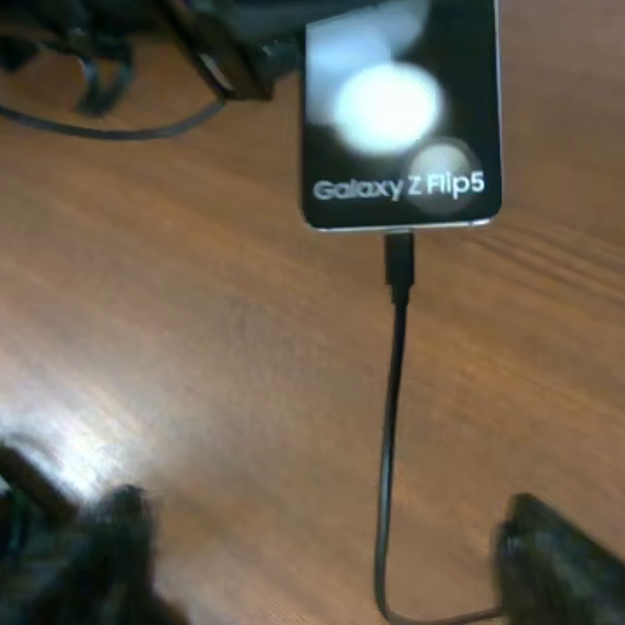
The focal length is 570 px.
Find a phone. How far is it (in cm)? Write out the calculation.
Location: (401, 58)
Endpoints: (302, 115), (499, 115)
Apparent size = 499 - 302 = 197 px
Physical size ≈ 7.0 cm
Distance = focal length × physical size / apparent size = 570 × 7.0 / 197 = 20.3 cm
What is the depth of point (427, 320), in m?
0.392
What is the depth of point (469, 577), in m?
0.323
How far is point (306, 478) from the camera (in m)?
0.379
